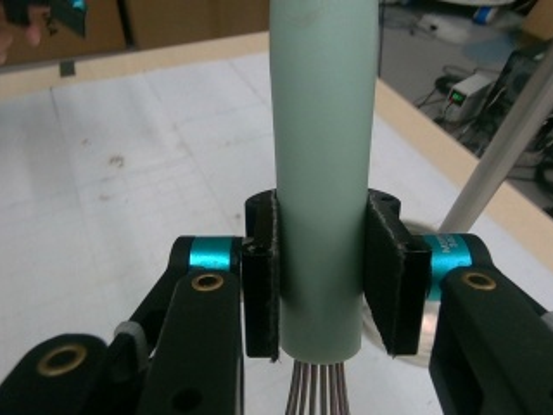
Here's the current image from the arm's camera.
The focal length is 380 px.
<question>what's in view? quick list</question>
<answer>gripper jaws, whisk with green handle, white table surface, metal rod, cables, part of a hand</answer>
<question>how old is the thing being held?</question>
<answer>Can't tell its age from a photo.</answer>
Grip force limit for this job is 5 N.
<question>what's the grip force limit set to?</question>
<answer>It's set to 5 N.</answer>
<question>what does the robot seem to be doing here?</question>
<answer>Looks like it's gripping a utensil by its handle, maybe to stir or move it.</answer>
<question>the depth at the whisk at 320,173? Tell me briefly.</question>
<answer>The camera is 7.9 cm from the whisk at 320,173.</answer>
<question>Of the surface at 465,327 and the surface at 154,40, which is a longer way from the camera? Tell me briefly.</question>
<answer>The surface at 154,40, I'd say.</answer>
